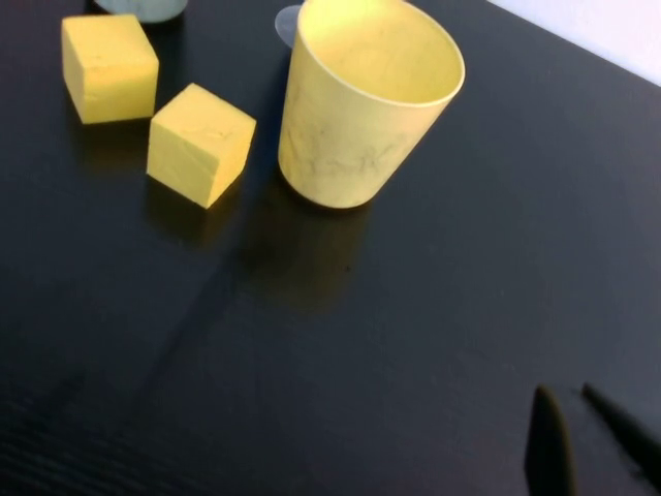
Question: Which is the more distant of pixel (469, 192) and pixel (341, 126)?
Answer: Pixel (469, 192).

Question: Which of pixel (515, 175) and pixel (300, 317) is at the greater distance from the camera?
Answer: Pixel (515, 175).

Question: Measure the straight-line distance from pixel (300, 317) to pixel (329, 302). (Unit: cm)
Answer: 1.9 cm.

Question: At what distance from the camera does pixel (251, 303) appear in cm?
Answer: 28.8 cm.

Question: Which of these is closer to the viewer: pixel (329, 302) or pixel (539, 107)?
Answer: Pixel (329, 302).

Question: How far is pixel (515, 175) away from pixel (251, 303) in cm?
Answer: 20.8 cm.

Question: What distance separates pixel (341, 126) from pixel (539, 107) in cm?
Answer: 23.5 cm.

